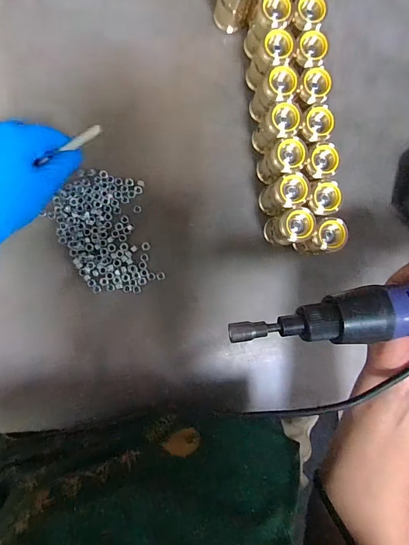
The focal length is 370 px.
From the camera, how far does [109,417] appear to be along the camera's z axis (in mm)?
355

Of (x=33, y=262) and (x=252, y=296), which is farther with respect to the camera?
(x=252, y=296)

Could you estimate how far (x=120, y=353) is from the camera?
368 mm

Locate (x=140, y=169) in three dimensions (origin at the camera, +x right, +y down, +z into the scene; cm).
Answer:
(-6.4, -10.4, 36.9)

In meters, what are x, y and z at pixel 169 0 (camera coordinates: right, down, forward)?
(-0.035, -0.273, 0.368)

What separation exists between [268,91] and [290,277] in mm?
183

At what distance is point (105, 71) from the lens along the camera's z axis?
0.36 m

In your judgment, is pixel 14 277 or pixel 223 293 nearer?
pixel 14 277

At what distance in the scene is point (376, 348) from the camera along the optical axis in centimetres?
26.3

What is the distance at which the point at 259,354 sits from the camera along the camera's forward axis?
41.3cm

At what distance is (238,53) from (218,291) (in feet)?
0.83

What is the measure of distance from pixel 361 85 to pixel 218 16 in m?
0.17

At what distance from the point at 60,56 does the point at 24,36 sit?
3.8cm

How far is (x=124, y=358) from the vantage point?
369mm

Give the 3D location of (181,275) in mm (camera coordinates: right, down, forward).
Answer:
(-24, 4, 386)

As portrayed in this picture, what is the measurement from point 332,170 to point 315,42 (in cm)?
11.3

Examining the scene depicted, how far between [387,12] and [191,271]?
1.141 ft

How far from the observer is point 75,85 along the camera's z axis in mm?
361

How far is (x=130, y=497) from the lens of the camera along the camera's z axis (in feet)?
1.12

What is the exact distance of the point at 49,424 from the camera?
1.084 ft

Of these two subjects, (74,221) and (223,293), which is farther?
(223,293)
